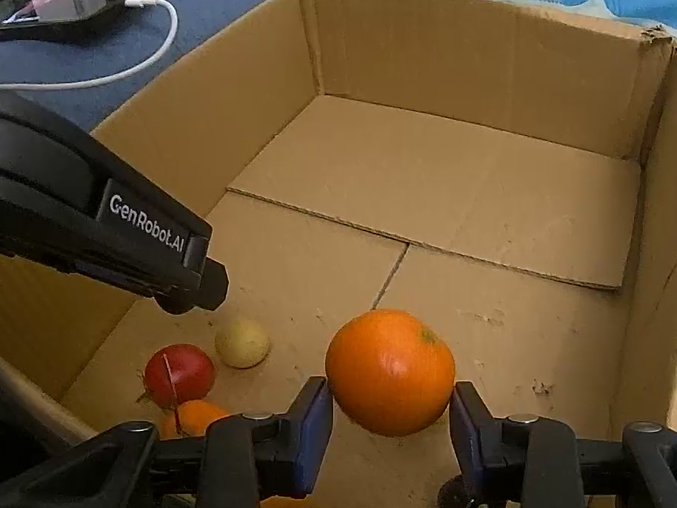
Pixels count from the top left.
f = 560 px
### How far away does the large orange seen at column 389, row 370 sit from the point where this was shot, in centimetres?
about 13.0 cm

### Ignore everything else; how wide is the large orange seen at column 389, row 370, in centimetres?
about 3.4 cm

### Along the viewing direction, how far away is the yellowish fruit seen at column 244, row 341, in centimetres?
about 26.4 cm

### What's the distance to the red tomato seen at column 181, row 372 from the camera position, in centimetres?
about 24.5 cm

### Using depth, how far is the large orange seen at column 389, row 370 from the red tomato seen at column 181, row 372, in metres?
about 0.154 m

